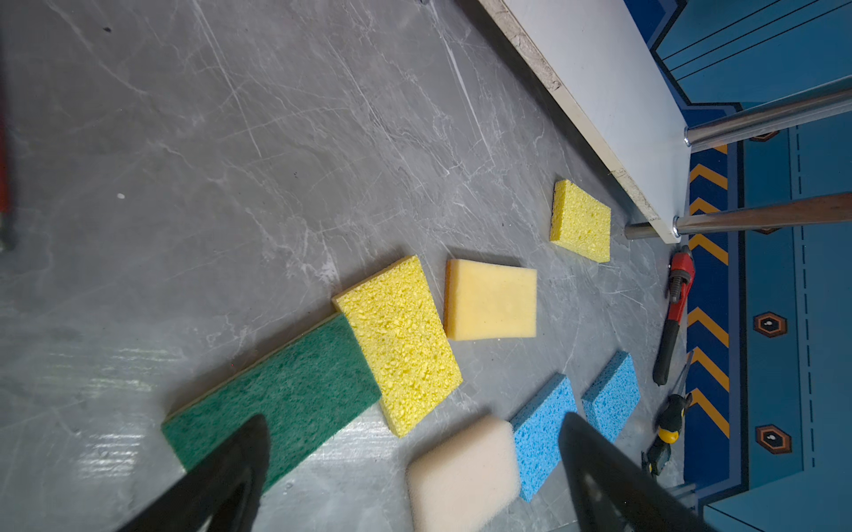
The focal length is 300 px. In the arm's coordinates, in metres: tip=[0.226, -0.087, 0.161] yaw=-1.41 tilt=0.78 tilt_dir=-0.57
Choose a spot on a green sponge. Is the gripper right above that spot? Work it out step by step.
Green sponge: pixel (286, 391)
Going straight down, the gripper lands at: (313, 355)
Error right in the picture ~ -0.016 m
Error up in the picture ~ -0.020 m
Picture right, in the arm's axes = (cos(yaw), sin(yaw)) = (cos(-1.41), sin(-1.41)) = (0.160, -0.987)
Picture up, in the arm's axes = (-sin(yaw), cos(yaw)) = (0.987, 0.160)
Move = error right * picture right + error up * picture up = -0.016 * (0.160, -0.987) + (-0.020) * (0.987, 0.160) = (-0.022, 0.013) m
New position = tip + move = (0.226, -0.087) + (-0.022, 0.013) = (0.204, -0.074) m
Length of the move = sqrt((-0.022)**2 + 0.013**2) = 0.026 m
Lined up (within 0.02 m)? 0.026 >= 0.02, so no
